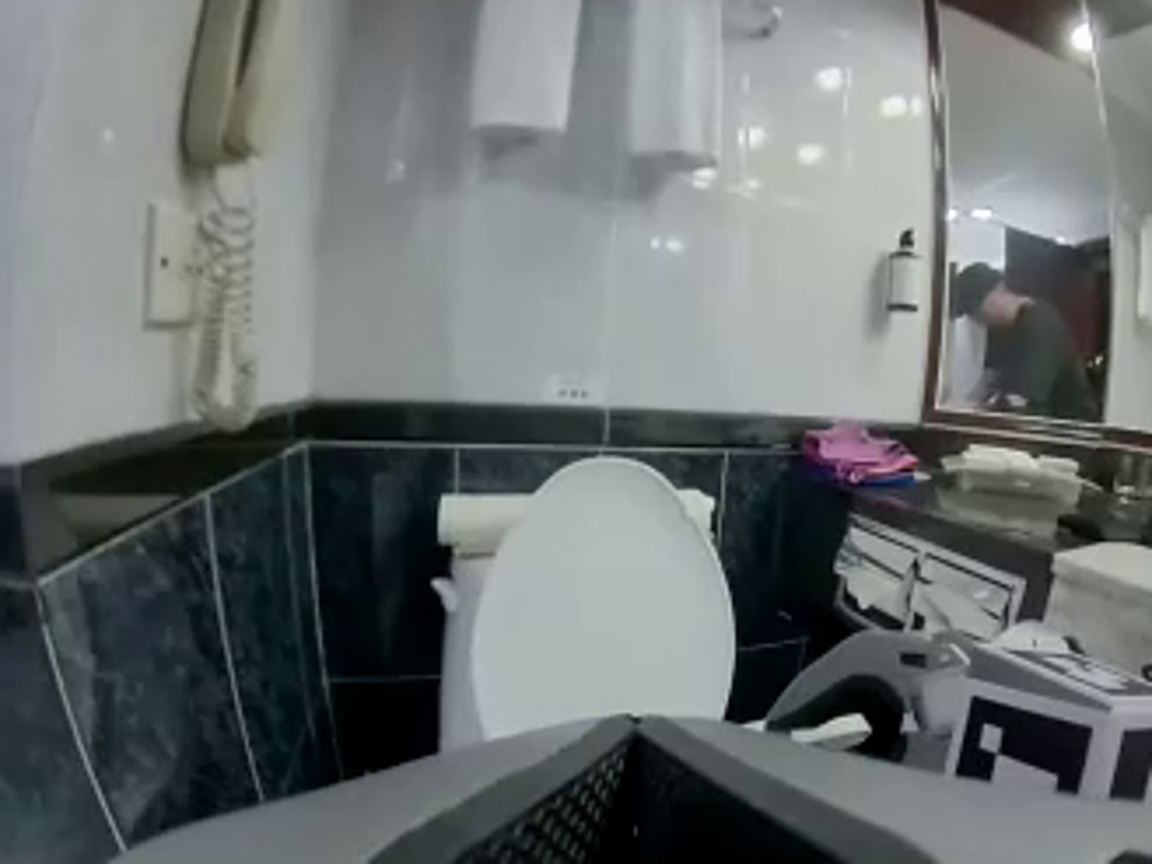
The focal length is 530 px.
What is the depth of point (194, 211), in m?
0.326
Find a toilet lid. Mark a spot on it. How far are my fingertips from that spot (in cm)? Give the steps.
Where the fingertips would meet: at (669, 697), depth: about 11.0 cm
Toilet lid: at (604, 610), depth: about 67.2 cm
Forward = object depth - fingertip depth = 67.2 - 11.0 = 56.2 cm
Right of the fingertips: about -4.5 cm
Down from the fingertips: about 15.1 cm
Straight-line distance = sqrt(forward^2 + right^2 + down^2) = sqrt(56.2^2 + (-4.5)^2 + 15.1^2) = 58.4 cm
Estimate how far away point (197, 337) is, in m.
0.347
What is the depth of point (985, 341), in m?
1.031
